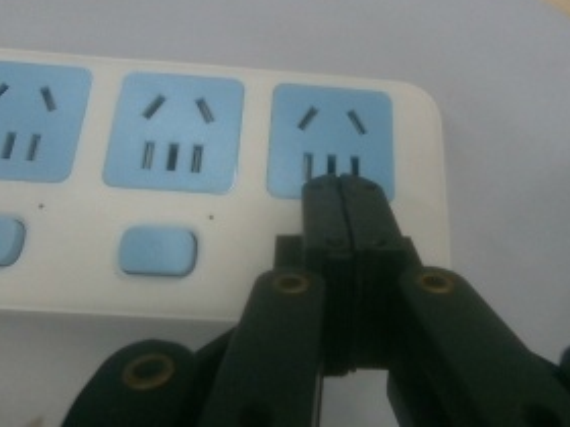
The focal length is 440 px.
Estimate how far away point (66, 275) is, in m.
0.105
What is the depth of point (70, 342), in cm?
12.7
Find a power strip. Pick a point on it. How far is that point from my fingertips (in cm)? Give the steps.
Where the fingertips would meet: pixel (333, 208), depth ≈ 11.2 cm
Power strip: pixel (84, 179), depth ≈ 11.2 cm
Forward = object depth - fingertip depth = 11.2 - 11.2 = 0.0 cm
Right of the fingertips ≈ -6.3 cm
Down from the fingertips ≈ -0.7 cm
Distance = sqrt(forward^2 + right^2 + down^2) = sqrt(0.0^2 + (-6.3)^2 + (-0.7)^2) = 6.3 cm
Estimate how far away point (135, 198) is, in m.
0.112
